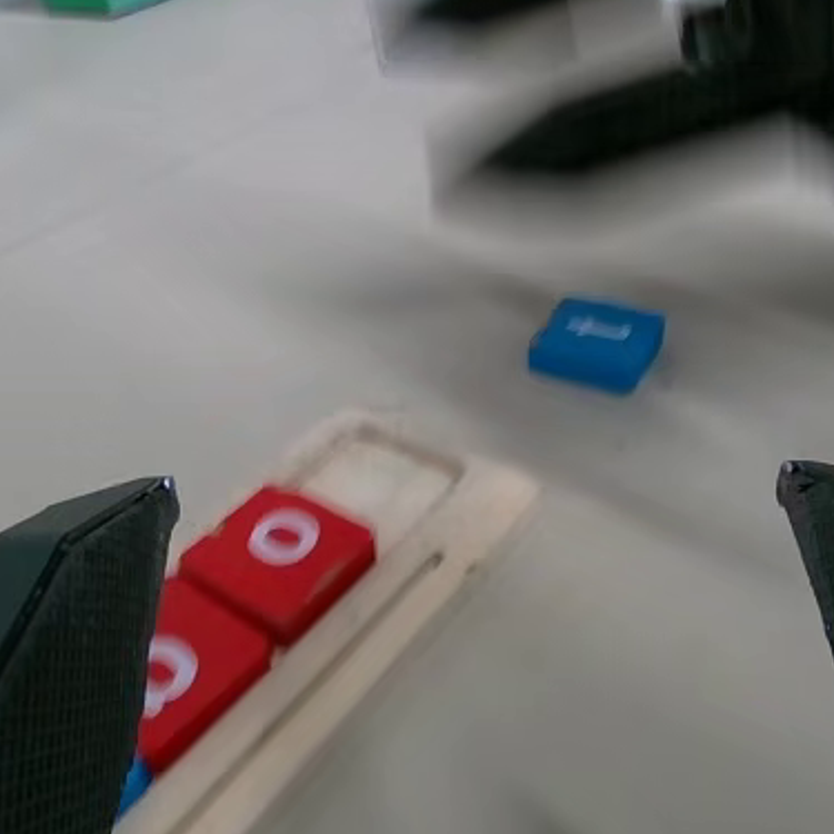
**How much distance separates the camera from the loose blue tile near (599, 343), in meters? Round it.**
~0.23 meters

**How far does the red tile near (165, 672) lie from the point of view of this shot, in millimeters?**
~156 millimeters

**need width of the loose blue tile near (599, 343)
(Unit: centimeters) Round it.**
~3 centimeters

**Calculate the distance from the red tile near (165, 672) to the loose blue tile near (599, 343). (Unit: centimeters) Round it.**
~14 centimeters

